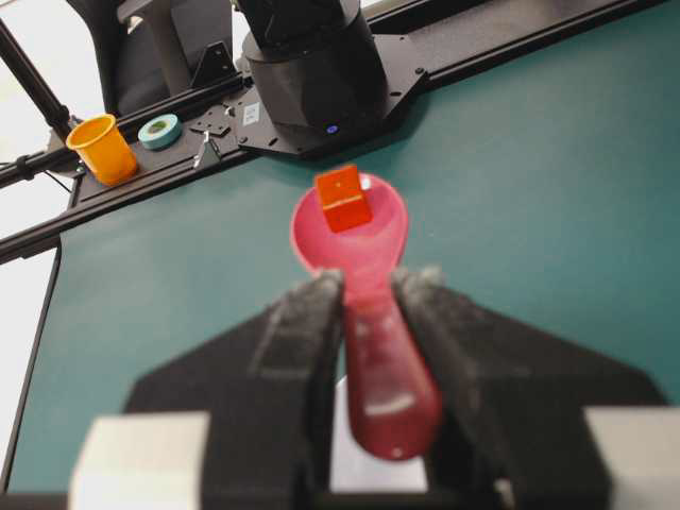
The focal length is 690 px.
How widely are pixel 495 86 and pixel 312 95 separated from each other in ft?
0.544

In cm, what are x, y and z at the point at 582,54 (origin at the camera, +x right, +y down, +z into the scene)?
(22.4, -19.3, 60.7)

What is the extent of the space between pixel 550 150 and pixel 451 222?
10.1 cm

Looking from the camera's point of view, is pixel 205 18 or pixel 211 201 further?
pixel 205 18

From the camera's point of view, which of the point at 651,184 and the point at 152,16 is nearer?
the point at 651,184

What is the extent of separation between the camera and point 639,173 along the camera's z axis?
48.8 centimetres

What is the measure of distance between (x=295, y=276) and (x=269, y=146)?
0.163 m

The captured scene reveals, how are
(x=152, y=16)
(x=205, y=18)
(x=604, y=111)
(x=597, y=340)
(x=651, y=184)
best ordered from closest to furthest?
1. (x=597, y=340)
2. (x=651, y=184)
3. (x=604, y=111)
4. (x=152, y=16)
5. (x=205, y=18)

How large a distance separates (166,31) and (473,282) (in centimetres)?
111.6

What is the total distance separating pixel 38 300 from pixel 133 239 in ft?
0.340

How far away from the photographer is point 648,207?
0.464 metres

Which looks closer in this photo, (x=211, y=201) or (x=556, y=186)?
(x=556, y=186)

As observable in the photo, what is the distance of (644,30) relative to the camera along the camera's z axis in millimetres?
602

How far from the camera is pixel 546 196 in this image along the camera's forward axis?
50.5 cm

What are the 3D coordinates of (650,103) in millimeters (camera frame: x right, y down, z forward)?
(250, -131, 533)

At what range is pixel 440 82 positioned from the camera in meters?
0.647

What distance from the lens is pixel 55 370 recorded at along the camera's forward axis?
558 mm

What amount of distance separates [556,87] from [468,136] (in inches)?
3.51

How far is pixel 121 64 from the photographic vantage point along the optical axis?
1595 millimetres

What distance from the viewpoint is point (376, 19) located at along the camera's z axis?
0.759 m

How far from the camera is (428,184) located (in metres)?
0.558

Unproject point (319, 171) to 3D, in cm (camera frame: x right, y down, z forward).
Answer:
(-1.2, -9.0, 62.1)

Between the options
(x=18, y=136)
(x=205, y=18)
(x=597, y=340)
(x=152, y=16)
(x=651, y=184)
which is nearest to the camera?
(x=597, y=340)
